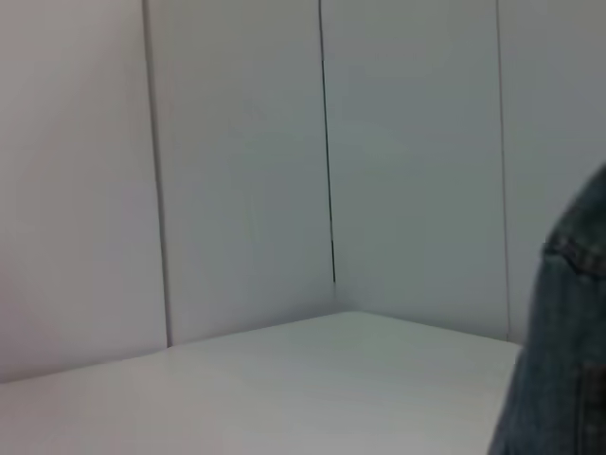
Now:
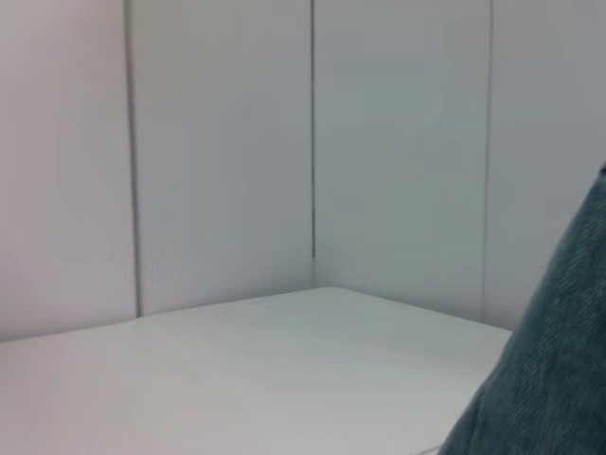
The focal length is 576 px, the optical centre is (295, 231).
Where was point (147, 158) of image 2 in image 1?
[172, 192]
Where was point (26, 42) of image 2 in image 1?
[57, 85]
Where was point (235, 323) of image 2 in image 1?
[264, 350]
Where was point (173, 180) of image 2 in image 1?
[197, 212]
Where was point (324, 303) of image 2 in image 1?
[349, 327]
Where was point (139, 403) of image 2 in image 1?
[185, 430]
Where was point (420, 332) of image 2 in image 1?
[449, 352]
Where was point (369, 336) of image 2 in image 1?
[399, 357]
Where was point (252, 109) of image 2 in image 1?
[270, 140]
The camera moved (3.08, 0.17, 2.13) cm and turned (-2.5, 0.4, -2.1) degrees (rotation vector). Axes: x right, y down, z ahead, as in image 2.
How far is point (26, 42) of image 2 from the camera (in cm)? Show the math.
Same point in image 1: (57, 85)
Lens distortion: small
With the camera's turn undone = (57, 85) rotated by (2.5, -0.4, 2.1) degrees = (55, 49)
Shift in x = 55 - 26 = 29 px
Pixels from centre = 55 - 295 = -240 px
Depth = (focal length × move right - pixels from centre × move ahead) / shift = (576 × 3.08 - (-240) × 2.13) / 29 = (1774.08 - (-511.2)) / 29 = 2285.28 / 29 = 78.8 cm
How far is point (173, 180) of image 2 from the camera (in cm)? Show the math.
Same point in image 1: (197, 212)
Lens distortion: small
With the camera's turn undone = (197, 212) rotated by (2.5, -0.4, 2.1) degrees = (194, 183)
Shift in x = 194 - 173 = 21 px
Pixels from centre = 194 - 295 = -101 px
Depth = (focal length × move right - pixels from centre × move ahead) / shift = (576 × 3.08 - (-101) × 2.13) / 21 = (1774.08 - (-215.13)) / 21 = 1989.21 / 21 = 94.7 cm
